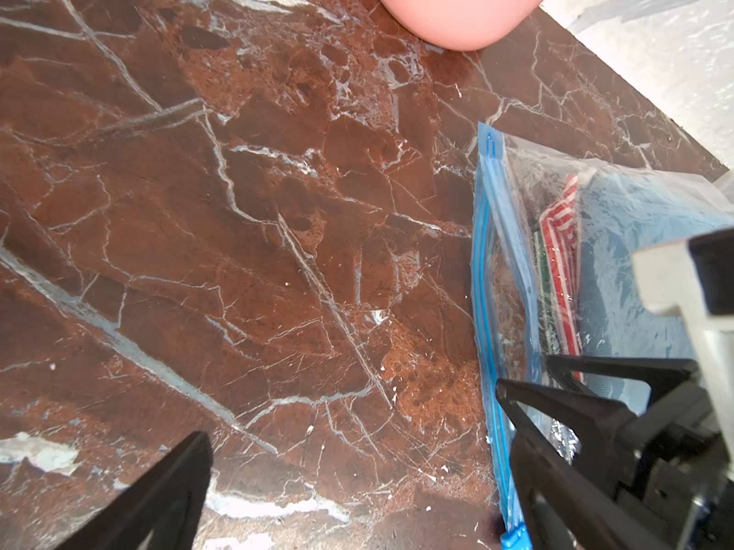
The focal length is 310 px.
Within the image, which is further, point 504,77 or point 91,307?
point 504,77

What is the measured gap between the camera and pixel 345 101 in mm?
230

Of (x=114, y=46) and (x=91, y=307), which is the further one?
(x=114, y=46)

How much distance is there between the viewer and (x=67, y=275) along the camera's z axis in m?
0.152

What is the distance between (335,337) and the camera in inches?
7.93

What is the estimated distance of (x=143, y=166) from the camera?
172mm

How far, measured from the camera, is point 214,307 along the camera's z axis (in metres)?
0.176

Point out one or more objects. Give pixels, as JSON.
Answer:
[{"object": "blue slider", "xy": [512, 539]}]

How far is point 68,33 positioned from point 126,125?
0.056 m

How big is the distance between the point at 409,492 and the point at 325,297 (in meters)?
0.133

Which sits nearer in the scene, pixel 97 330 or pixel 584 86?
pixel 97 330

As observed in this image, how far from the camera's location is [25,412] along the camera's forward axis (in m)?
0.139

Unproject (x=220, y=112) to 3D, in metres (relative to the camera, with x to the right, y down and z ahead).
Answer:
(-0.094, -0.097, 0.193)

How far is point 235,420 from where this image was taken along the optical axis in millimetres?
172

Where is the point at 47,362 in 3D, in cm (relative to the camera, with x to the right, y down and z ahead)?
(-15.5, 3.9, 14.4)

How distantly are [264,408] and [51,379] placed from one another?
10.2 cm

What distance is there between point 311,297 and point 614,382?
21.3 cm

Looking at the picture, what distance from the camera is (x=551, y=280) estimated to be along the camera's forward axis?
0.264 m
